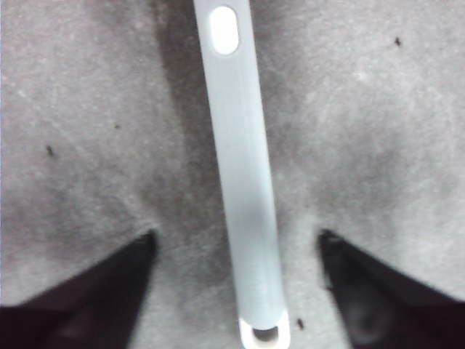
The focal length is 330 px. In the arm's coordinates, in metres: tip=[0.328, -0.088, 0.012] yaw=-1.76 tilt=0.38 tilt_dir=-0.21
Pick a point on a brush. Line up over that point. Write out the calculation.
Brush: at (243, 189)
Going straight down, the gripper lands at: (237, 241)
Offset right in the picture ≈ 0.002 m
Offset up in the picture ≈ 0.022 m
Picture right, in the arm's axes = (cos(yaw), sin(yaw)) = (cos(-1.76), sin(-1.76)) = (-0.188, -0.982)
Picture up, in the arm's axes = (-sin(yaw), cos(yaw)) = (0.982, -0.188)
Move = offset right · picture right + offset up · picture up = 0.002 · (-0.188, -0.982) + 0.022 · (0.982, -0.188) = (0.021, -0.006) m
New position = tip + move = (0.328, -0.088) + (0.021, -0.006) = (0.349, -0.094) m
Distance to move = √(0.021² + (-0.006)²) = 0.022 m
Lined up before moving (within 0.02 m)? 0.022 ≥ 0.02, so no
